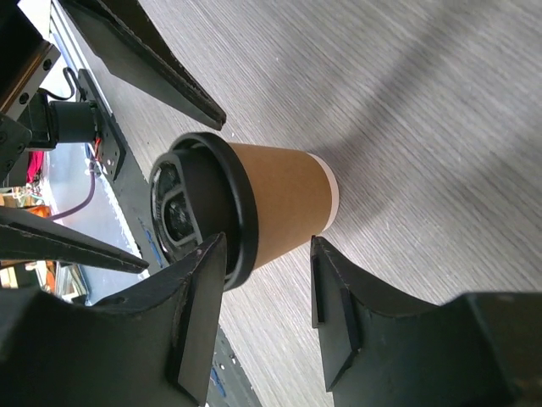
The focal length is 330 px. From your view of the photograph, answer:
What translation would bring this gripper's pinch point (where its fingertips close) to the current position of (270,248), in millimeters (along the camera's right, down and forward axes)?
(2, 6, 23)

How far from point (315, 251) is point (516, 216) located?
10.1cm

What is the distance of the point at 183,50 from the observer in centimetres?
33.3

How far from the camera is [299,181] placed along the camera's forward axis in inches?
7.42

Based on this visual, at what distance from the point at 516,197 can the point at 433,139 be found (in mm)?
48

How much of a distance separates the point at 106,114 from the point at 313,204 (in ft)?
1.424

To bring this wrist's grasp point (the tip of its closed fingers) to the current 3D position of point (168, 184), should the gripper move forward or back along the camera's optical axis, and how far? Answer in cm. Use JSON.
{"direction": "forward", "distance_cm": 2.3}

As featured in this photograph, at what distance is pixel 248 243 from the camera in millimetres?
153

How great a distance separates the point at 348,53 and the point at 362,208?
0.316 ft

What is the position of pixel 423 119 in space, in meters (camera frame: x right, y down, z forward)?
(0.081, -0.045, 0.178)

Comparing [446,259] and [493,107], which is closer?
[493,107]

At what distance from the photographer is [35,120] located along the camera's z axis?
44.0 cm

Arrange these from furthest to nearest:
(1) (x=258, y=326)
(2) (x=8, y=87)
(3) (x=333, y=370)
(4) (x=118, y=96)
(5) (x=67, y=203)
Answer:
(5) (x=67, y=203) → (4) (x=118, y=96) → (1) (x=258, y=326) → (2) (x=8, y=87) → (3) (x=333, y=370)

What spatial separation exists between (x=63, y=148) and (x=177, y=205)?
0.698 metres

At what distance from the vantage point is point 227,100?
0.294m

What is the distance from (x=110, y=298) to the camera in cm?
7.5

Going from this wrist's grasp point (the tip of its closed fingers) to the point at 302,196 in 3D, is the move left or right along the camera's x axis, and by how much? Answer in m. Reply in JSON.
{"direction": "right", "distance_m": 0.020}

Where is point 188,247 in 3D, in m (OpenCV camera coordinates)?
(-0.042, 0.022, 0.166)

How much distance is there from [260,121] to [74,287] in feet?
2.471

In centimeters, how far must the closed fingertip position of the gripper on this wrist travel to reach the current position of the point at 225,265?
2.2

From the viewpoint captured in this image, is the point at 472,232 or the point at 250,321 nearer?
the point at 472,232

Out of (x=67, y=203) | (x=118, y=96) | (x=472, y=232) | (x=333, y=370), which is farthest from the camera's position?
(x=67, y=203)

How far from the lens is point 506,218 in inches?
6.19

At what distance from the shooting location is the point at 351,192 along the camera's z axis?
0.217 meters

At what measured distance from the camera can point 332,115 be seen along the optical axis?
219mm

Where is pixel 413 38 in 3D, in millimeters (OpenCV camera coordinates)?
(75, -88, 175)

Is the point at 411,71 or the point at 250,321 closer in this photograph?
the point at 411,71
